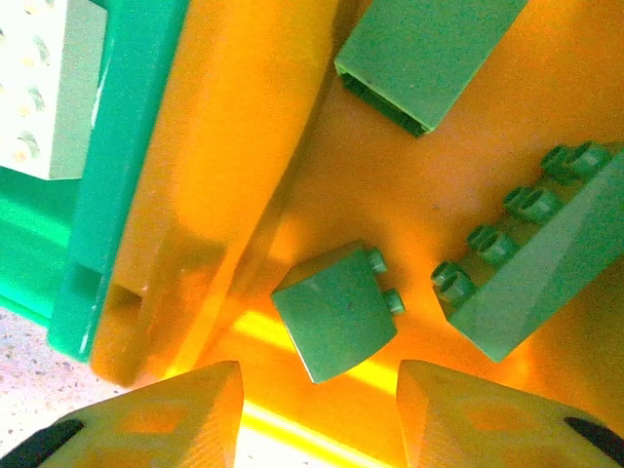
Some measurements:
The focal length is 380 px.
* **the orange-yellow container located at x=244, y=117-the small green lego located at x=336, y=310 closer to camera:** the orange-yellow container
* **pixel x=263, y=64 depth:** 7 cm
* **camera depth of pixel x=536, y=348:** 13 cm
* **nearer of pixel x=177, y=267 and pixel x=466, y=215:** pixel x=177, y=267
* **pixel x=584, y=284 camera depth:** 10 cm
